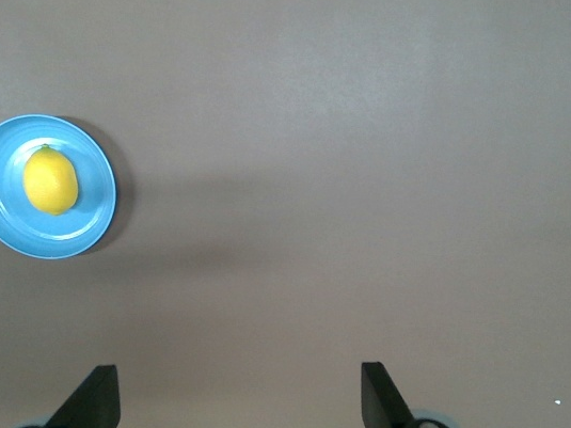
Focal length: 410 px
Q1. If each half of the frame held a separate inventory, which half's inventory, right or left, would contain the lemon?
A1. Left.

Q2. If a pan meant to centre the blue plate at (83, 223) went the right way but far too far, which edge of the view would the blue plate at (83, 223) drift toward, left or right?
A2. Right.

